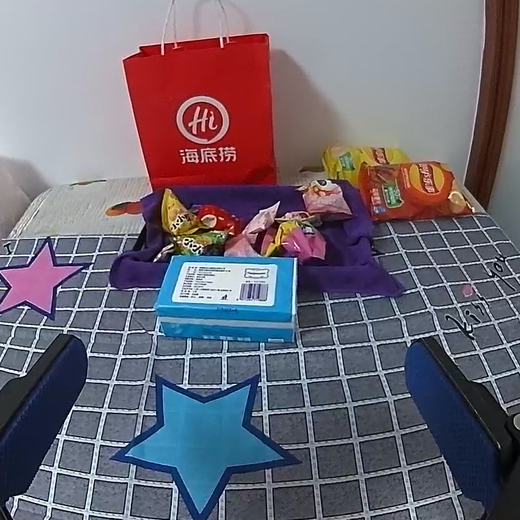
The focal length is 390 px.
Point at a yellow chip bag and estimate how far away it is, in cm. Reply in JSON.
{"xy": [341, 163], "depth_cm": 66.7}
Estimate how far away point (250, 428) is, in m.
0.339
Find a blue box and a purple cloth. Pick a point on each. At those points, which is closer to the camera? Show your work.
Blue box: at (209, 296), depth ~ 41.8 cm
Purple cloth: at (349, 268), depth ~ 46.7 cm
Comparison: 41.8 < 46.7
Closer to the camera: blue box
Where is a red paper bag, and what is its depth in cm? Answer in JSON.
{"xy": [202, 109], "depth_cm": 58.6}
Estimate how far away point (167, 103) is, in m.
0.580
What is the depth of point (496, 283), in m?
0.459
